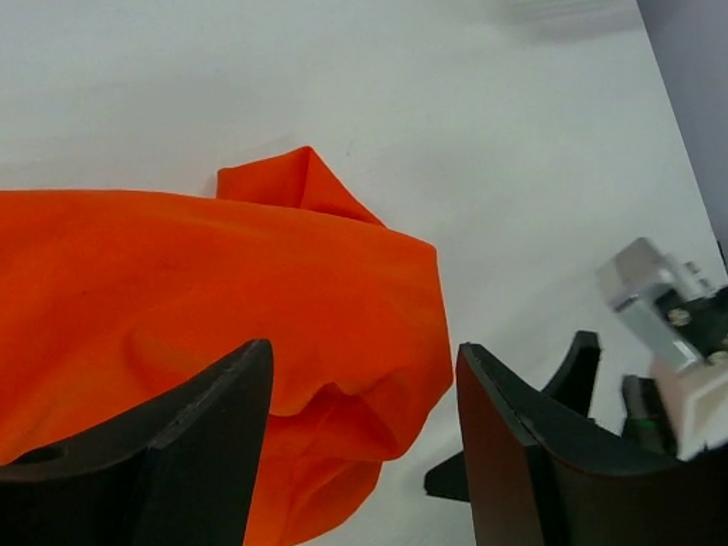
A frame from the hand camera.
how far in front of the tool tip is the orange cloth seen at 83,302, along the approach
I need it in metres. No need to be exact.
0.05 metres.
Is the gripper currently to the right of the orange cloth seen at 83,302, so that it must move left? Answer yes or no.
Yes.
